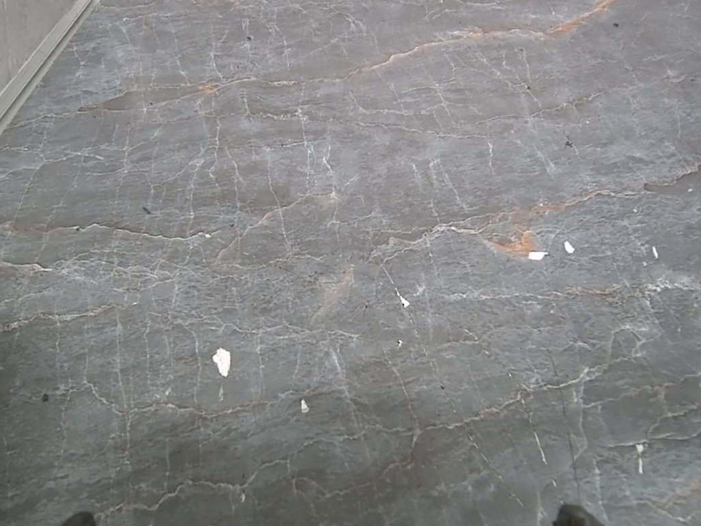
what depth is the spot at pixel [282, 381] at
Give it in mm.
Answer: Approx. 160 mm.
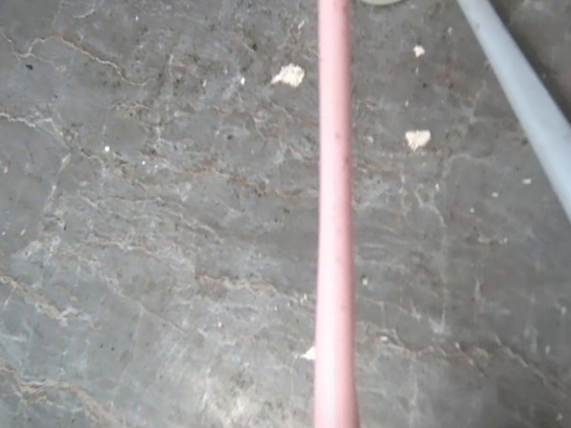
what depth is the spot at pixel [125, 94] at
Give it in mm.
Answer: Approx. 216 mm.
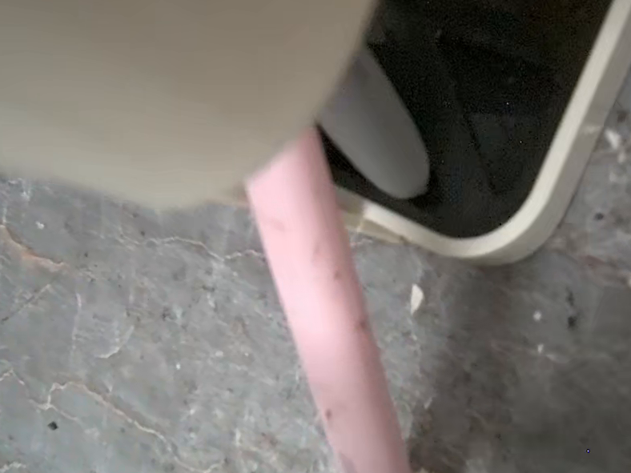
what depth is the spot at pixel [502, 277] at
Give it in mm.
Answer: Approx. 104 mm.
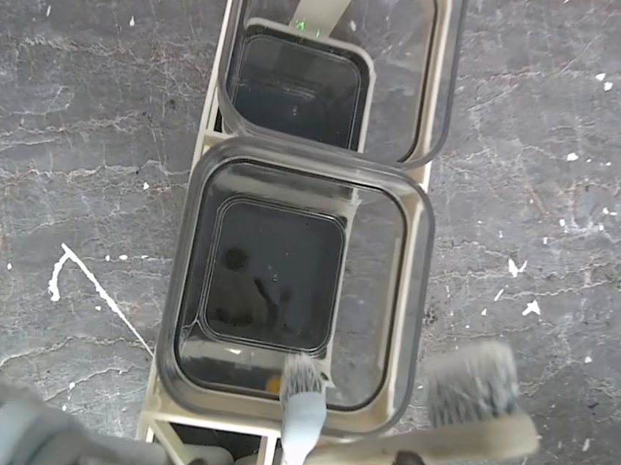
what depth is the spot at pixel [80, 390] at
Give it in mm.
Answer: Approx. 237 mm.
